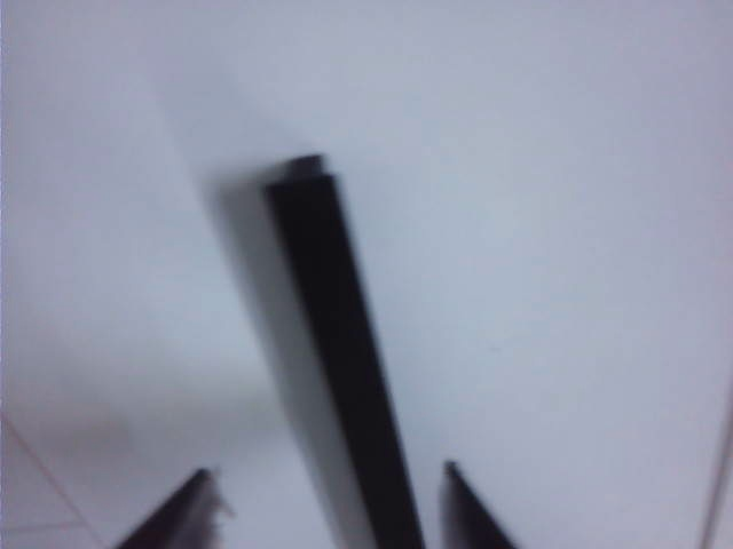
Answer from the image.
(1) Say the depth of the surface at <30, 296>. Report lengths in centimeters.
Solution: 11.9 cm
(2) Distance from the surface at <30, 296> to the surface at <143, 47>? Report lengths in centimeters.
Solution: 6.5 cm
(3) Looking at this photo, what's the depth of the surface at <85, 112>? Report lengths in centimeters.
Solution: 9.8 cm
(4) Depth reading at the surface at <258, 343>? Report lengths in centimeters.
Solution: 12.6 cm
